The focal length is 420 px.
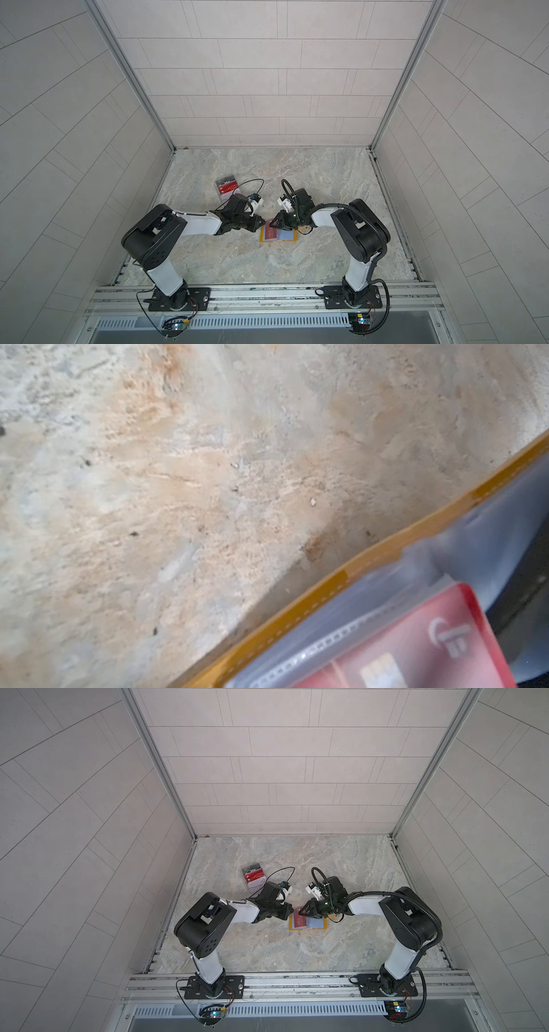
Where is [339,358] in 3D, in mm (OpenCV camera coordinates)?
(20, -48, 136)

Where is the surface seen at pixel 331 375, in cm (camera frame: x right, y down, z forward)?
(1.7, -4.1, 13.3)

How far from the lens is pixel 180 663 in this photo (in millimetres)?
96

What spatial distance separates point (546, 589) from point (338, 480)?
5.8cm

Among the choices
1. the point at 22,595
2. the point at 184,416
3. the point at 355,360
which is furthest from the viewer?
the point at 355,360

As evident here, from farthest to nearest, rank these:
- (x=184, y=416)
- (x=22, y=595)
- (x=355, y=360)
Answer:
(x=355, y=360), (x=184, y=416), (x=22, y=595)

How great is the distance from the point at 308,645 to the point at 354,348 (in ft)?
0.304

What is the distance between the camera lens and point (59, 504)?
0.286 ft

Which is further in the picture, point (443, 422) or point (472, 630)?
point (443, 422)

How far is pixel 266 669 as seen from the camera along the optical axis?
9.6 cm

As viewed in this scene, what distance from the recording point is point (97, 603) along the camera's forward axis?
0.089 m

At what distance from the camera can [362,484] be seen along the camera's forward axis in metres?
0.134

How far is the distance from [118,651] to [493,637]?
0.266ft

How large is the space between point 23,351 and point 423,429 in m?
0.126

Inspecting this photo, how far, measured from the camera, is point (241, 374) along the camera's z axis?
11.6cm

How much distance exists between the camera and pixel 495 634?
0.099 metres

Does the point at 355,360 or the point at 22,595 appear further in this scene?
the point at 355,360

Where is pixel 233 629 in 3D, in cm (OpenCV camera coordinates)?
(-1.1, 2.7, 10.4)

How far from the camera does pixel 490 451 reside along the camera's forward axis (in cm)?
17.3

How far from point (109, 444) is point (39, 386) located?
18 mm

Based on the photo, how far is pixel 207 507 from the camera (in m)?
0.105

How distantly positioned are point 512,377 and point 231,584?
16.1 cm

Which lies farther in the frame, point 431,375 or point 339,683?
point 431,375
